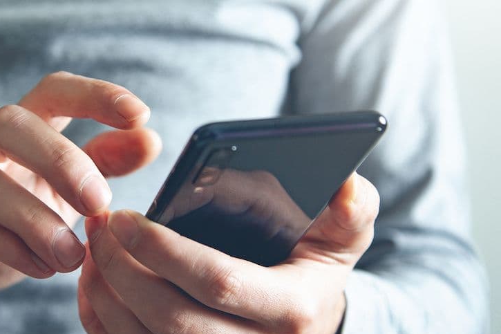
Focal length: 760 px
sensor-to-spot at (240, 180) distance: 285 millimetres
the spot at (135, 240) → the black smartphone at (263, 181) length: 54 millimetres
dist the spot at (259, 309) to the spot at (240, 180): 52 millimetres
